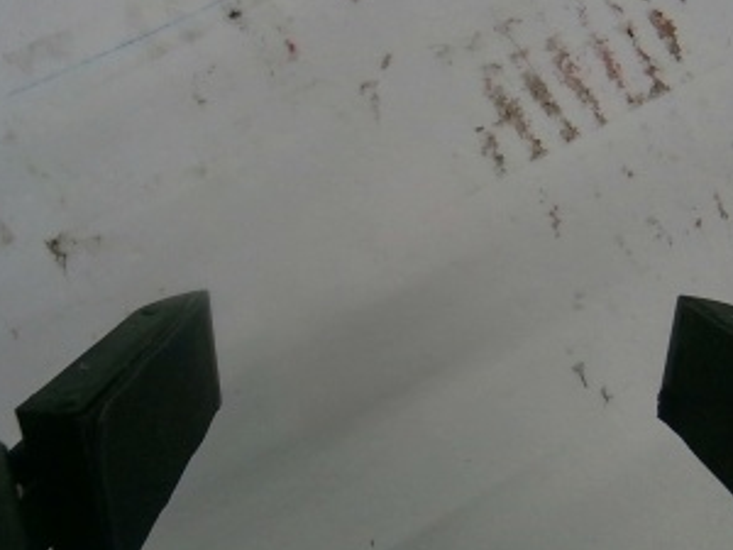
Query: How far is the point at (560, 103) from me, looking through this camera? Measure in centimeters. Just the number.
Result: 15.1
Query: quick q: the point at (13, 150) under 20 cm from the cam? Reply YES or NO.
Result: YES
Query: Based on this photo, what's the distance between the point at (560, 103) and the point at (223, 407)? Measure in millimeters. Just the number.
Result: 126
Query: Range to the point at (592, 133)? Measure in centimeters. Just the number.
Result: 15.2
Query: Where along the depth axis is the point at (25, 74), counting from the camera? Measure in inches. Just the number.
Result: 5.4
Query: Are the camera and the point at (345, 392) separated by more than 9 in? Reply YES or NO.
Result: NO
